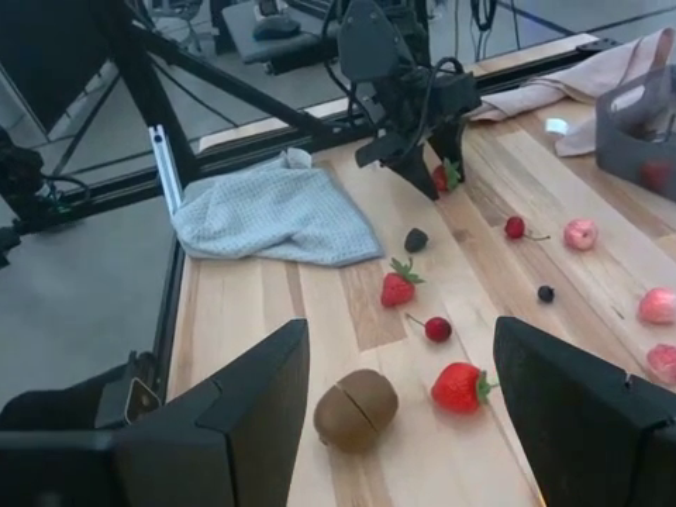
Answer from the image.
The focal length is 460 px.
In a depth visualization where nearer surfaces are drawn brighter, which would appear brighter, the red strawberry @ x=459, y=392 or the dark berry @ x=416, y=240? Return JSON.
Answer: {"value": "the red strawberry"}
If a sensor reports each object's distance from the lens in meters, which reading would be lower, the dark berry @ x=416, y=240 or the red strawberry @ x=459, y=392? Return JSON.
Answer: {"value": "the red strawberry"}
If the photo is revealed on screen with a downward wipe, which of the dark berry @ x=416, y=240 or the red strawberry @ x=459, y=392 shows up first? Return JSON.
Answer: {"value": "the dark berry"}
